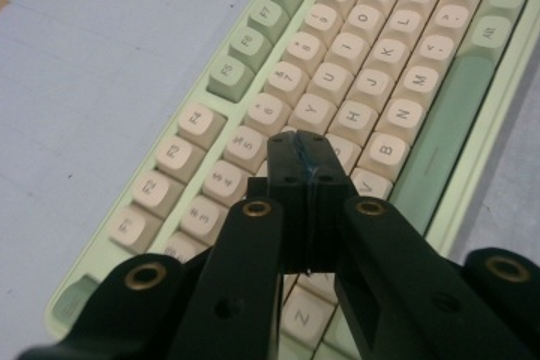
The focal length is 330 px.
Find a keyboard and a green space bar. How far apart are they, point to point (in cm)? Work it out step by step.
Keyboard: pixel (389, 75), depth: about 15.1 cm
Green space bar: pixel (419, 186), depth: about 13.1 cm
Difference across the image: about 5.2 cm
Depth difference = 15.1 - 13.1 = 2.0 cm
Distance = sqrt(difference across the image^2 + depth difference^2) = sqrt(5.2^2 + 2.0^2) = 5.6 cm
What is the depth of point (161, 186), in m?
0.14
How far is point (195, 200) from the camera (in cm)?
14.0
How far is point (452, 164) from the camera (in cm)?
13.5
